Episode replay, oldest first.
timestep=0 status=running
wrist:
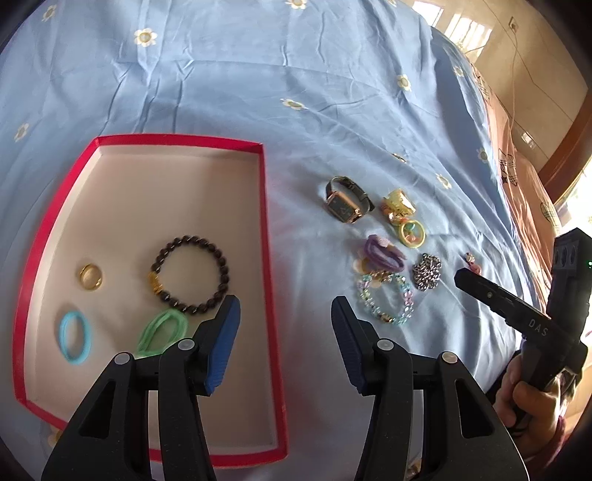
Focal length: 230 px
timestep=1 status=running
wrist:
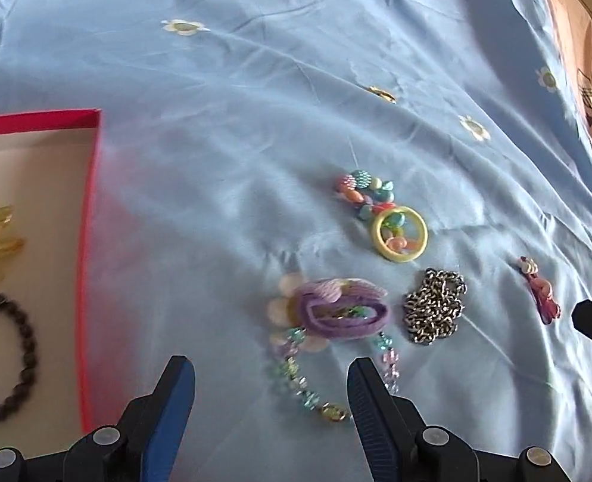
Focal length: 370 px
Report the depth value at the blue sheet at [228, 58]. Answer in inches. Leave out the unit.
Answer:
11.6
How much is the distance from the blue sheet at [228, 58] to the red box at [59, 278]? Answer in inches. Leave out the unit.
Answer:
9.2
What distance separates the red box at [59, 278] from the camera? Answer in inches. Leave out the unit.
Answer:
6.1
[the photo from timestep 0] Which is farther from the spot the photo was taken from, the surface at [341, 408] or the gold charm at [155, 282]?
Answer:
gold charm at [155, 282]
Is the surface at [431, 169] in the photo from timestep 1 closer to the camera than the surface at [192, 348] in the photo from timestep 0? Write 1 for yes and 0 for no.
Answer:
0
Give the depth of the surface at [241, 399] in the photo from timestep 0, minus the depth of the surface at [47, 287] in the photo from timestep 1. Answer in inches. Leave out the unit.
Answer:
-0.9
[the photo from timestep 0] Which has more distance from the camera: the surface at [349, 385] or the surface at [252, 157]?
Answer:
surface at [252, 157]
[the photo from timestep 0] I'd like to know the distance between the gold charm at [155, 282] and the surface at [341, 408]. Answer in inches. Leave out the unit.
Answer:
6.5
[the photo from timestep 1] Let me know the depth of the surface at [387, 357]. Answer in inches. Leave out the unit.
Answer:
7.2
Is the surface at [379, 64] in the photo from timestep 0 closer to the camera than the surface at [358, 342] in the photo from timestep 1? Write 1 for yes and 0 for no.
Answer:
0
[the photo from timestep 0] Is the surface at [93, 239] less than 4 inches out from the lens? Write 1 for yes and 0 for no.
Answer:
0
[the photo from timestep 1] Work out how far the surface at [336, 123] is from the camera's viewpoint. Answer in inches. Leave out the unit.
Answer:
11.1
